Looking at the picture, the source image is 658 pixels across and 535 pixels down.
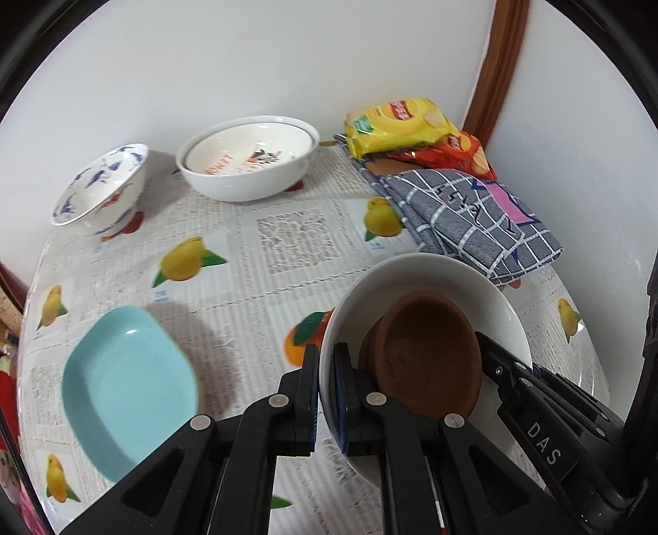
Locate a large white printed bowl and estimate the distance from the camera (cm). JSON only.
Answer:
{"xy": [251, 160], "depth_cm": 35.0}

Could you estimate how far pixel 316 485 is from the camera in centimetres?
15.3

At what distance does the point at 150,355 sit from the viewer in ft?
0.593

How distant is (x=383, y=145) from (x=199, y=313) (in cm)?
34.8

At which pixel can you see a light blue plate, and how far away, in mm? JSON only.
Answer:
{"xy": [127, 370], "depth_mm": 171}

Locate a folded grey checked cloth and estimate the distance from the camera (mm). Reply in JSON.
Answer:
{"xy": [472, 213], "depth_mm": 300}

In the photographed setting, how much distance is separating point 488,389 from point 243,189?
0.971 ft

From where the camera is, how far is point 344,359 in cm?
9.9

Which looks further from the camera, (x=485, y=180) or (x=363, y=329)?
(x=485, y=180)

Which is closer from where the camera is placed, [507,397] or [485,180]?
[507,397]

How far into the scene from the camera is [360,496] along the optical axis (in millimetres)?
149

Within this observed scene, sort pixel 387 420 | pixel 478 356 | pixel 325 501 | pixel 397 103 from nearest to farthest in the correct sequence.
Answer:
pixel 387 420 < pixel 478 356 < pixel 325 501 < pixel 397 103

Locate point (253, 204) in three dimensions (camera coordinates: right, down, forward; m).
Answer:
(-0.095, -0.108, 0.312)

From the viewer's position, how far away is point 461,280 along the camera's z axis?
132mm

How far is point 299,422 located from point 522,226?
418 mm

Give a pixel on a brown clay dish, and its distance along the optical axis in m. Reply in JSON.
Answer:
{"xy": [427, 350], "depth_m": 0.124}

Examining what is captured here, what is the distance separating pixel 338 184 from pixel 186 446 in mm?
359

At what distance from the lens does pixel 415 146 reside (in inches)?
13.72

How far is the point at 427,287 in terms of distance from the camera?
14.0 cm

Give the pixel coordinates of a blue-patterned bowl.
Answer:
(98,189)

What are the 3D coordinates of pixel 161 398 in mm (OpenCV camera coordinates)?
(-140, 97, 167)

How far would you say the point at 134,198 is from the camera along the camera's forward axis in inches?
10.04

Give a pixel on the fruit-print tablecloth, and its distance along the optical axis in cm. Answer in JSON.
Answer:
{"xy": [247, 263], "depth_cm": 25.9}
